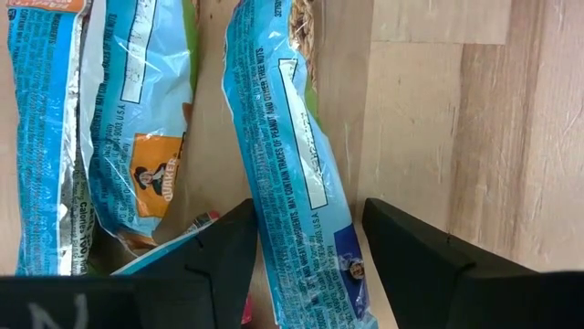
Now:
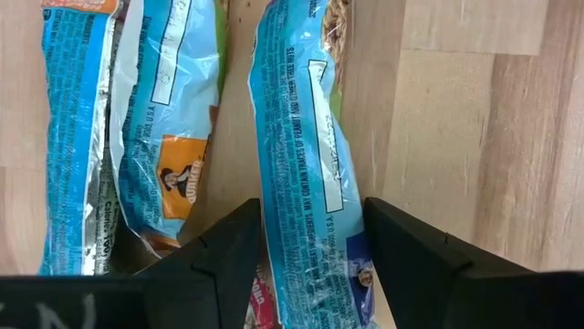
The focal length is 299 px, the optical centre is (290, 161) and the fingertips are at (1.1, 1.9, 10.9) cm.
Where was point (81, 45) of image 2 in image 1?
[48, 44]
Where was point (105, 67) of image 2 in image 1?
[74, 66]
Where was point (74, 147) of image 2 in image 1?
[45, 148]
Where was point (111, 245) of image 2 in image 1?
[89, 246]
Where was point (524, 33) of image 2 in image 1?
[491, 22]
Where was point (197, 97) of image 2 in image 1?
[169, 94]
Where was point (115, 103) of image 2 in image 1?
[84, 103]
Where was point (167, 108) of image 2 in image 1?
[137, 106]
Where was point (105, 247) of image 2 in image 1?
[82, 248]
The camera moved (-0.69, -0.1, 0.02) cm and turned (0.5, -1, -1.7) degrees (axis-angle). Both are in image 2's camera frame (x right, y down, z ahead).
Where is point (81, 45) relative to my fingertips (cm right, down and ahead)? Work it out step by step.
In image 1: (48, 44)
Lens distortion: small
Corrected for the turn = (48, 44) rotated by (-0.5, 1, 1.7) degrees = (61, 42)
Parallax in x = 61 − 81 = -20 px
Pixels from centre = 61 − 290 = -229 px
Depth = (focal length × move right − pixels from centre × move ahead) ÷ parallax = (299 × (-0.69) − (-229) × 0.02) ÷ (-20) = (-206.31 − (-4.58)) ÷ (-20) = -201.73 ÷ (-20) = 10.1 cm
Right of the camera = (x − centre x) × depth ÷ focal length = (81 − 290) × 10.1 ÷ 299 = -7.1 cm
Down from the camera = (y − centre y) × depth ÷ focal length = (45 − 161) × 10.1 ÷ 299 = -3.9 cm
Offset = (right, down, depth) − fingertips = (-7.1, -3.9, 10.1) − (1.1, 1.9, 10.9) = (-8.2, -5.8, -0.8) cm
Would closing now pinch that exact spot? no
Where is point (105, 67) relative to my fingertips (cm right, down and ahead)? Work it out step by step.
In image 1: (74, 66)
Lens distortion: small
Corrected for the turn = (74, 66) rotated by (-0.5, 1, 1.7) degrees = (85, 64)
Parallax in x = 85 − 105 = -20 px
Pixels from centre = 85 − 290 = -205 px
Depth = (focal length × move right − pixels from centre × move ahead) ÷ parallax = (299 × (-0.69) − (-205) × 0.02) ÷ (-20) = (-206.31 − (-4.1)) ÷ (-20) = -202.21 ÷ (-20) = 10.1 cm
Right of the camera = (x − centre x) × depth ÷ focal length = (105 − 290) × 10.1 ÷ 299 = -6.2 cm
Down from the camera = (y − centre y) × depth ÷ focal length = (67 − 161) × 10.1 ÷ 299 = -3.2 cm
Offset = (right, down, depth) − fingertips = (-6.2, -3.2, 10.1) − (1.1, 1.9, 10.9) = (-7.3, -5.1, -0.8) cm
Would closing now pinch that exact spot? no
